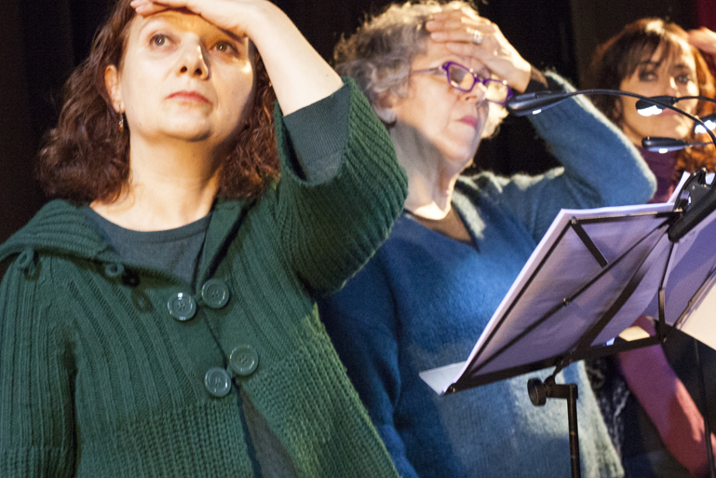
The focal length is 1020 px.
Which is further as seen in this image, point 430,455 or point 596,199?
point 596,199

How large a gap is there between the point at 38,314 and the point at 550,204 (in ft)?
3.71

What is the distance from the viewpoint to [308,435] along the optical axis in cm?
121

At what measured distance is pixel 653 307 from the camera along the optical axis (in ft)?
5.12

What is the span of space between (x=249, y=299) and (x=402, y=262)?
18.5 inches

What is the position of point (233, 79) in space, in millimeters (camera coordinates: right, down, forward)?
(-164, -209, 1327)

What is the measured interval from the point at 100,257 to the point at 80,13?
5.10 feet

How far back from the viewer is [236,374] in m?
1.20

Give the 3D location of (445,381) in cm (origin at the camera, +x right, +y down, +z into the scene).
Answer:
(11, 18, 130)

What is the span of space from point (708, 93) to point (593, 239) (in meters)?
1.48

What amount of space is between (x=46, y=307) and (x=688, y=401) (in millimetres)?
1425

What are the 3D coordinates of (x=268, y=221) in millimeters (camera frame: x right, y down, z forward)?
(-115, -23, 1306)

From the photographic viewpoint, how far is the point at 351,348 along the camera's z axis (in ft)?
5.03

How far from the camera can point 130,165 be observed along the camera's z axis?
1364 mm

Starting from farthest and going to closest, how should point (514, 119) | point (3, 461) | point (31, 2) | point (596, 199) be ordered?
point (514, 119) > point (31, 2) > point (596, 199) > point (3, 461)

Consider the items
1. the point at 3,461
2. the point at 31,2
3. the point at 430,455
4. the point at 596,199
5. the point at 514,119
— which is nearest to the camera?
the point at 3,461

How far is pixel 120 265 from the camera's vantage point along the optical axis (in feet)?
4.01

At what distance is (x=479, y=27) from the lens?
6.42 feet

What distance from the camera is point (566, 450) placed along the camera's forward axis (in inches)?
66.9

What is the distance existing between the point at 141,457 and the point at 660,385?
1.28 meters

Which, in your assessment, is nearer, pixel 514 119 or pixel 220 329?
pixel 220 329

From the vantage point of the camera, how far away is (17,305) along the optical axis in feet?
4.00
